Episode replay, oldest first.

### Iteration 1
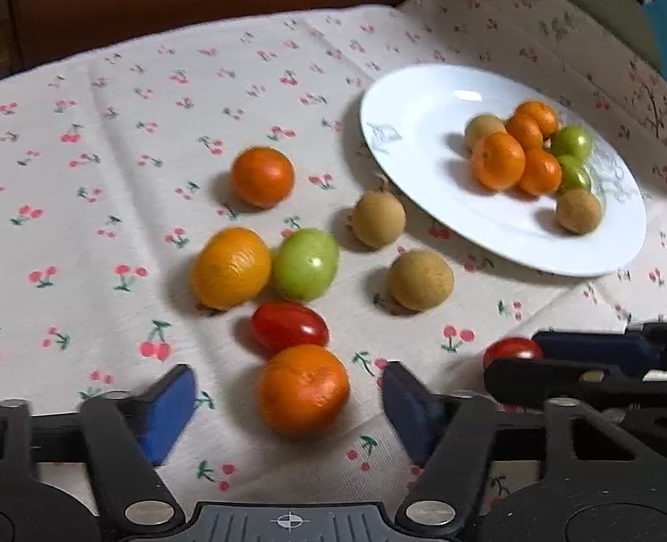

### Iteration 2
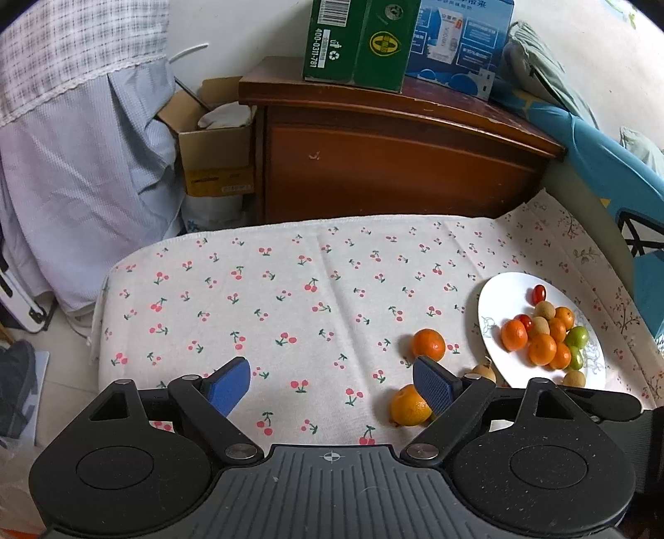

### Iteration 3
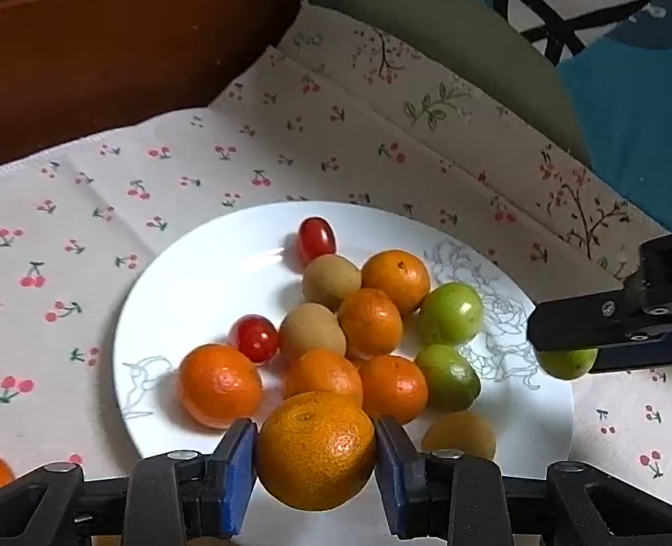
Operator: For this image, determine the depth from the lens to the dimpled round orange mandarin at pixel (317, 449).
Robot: The dimpled round orange mandarin at pixel (317, 449) is at a depth of 5.1 in.
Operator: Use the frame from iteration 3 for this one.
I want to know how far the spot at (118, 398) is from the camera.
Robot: From the lens, the spot at (118, 398) is about 7.9 in away.
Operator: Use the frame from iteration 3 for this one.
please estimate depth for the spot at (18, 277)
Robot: The distance between the lens and the spot at (18, 277) is 9.9 in.
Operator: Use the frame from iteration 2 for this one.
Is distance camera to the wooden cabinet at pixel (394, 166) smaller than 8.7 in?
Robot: No.
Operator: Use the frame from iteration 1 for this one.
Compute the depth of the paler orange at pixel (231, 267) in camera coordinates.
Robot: The camera sees the paler orange at pixel (231, 267) at a depth of 7.2 in.
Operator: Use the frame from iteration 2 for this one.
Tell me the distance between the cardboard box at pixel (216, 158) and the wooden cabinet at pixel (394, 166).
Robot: A string stretched from the cardboard box at pixel (216, 158) to the wooden cabinet at pixel (394, 166) would measure 11.8 in.
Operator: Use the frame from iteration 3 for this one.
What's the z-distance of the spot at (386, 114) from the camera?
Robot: The camera's distance to the spot at (386, 114) comes out to 13.8 in.
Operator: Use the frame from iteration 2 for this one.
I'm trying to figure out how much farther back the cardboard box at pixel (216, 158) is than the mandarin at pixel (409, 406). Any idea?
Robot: From the camera, the cardboard box at pixel (216, 158) is more distant than the mandarin at pixel (409, 406) by 10.1 in.
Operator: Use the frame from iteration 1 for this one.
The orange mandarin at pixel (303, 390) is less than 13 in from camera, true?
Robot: Yes.
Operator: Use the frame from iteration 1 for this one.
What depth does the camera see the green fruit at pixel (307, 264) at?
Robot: The green fruit at pixel (307, 264) appears at a camera distance of 7.8 in.
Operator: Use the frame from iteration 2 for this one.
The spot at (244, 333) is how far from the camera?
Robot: The depth at the spot at (244, 333) is 10.4 in.
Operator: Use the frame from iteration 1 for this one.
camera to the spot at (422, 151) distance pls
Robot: The camera sees the spot at (422, 151) at a depth of 11.1 in.
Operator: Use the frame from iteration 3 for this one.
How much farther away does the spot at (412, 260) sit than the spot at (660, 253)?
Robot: The additional distance from the camera to the spot at (412, 260), beyond the spot at (660, 253), is 5.3 in.
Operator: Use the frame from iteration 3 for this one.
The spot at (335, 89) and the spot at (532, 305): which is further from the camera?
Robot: Looking at the spot at (335, 89) and the spot at (532, 305), the one further back is the spot at (335, 89).
